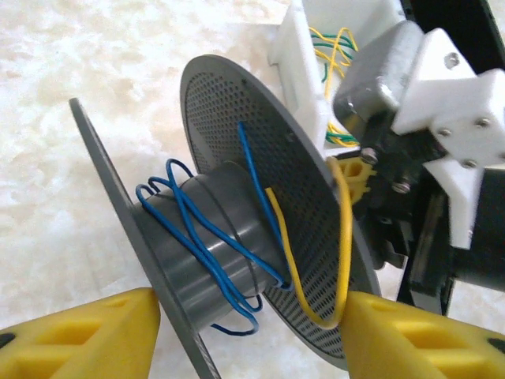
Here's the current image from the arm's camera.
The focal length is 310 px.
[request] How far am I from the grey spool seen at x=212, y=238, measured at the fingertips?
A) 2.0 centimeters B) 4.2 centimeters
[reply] B
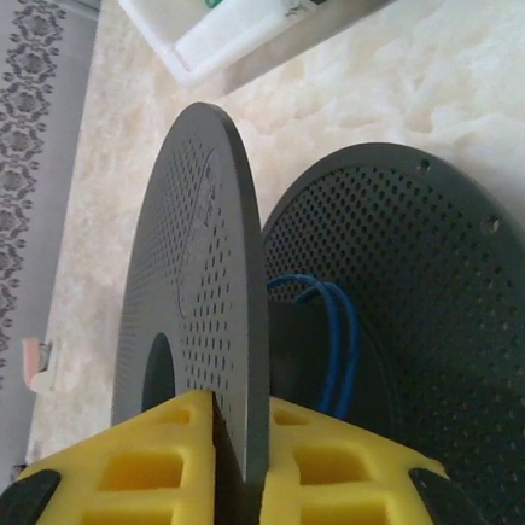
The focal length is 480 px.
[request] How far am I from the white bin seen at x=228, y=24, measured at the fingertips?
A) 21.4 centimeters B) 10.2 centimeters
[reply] A
